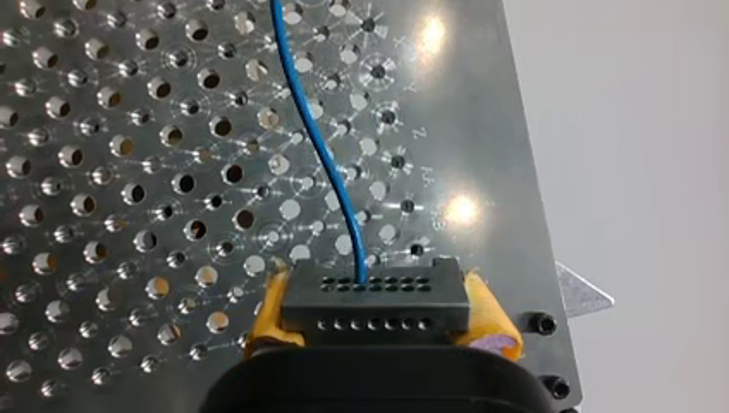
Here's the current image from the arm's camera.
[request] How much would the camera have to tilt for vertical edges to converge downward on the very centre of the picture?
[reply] 8°
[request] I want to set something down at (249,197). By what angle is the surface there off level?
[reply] 1°
